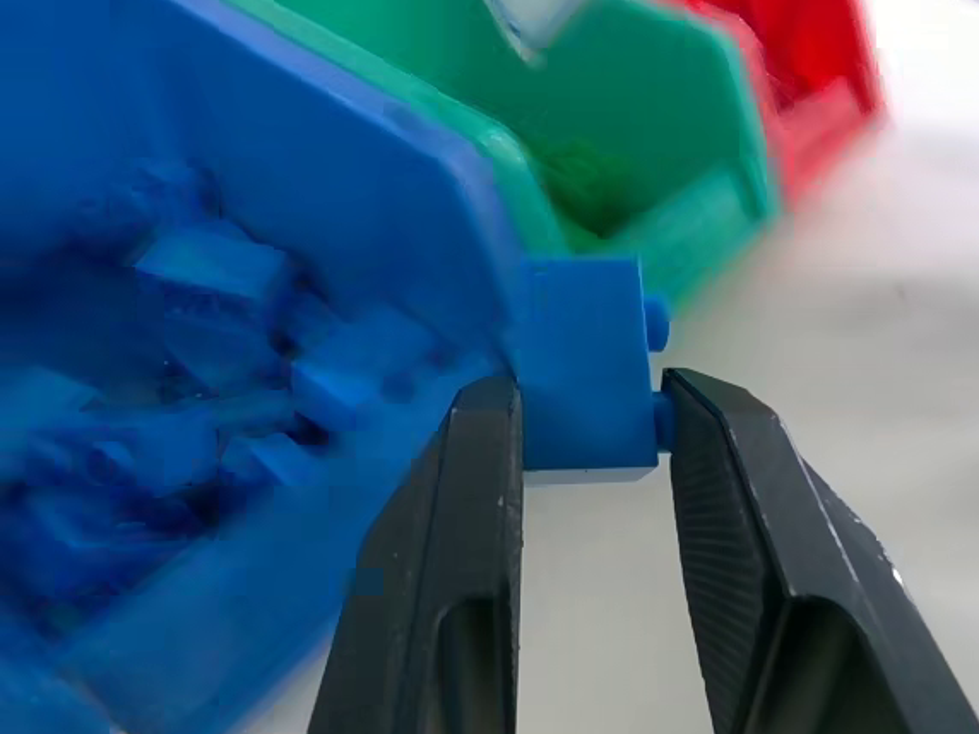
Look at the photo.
Query: To grasp the small blue block, what opening width is needed?
Result: roughly 19 mm
Query: Depth estimate for the small blue block, please.
Result: roughly 95 mm
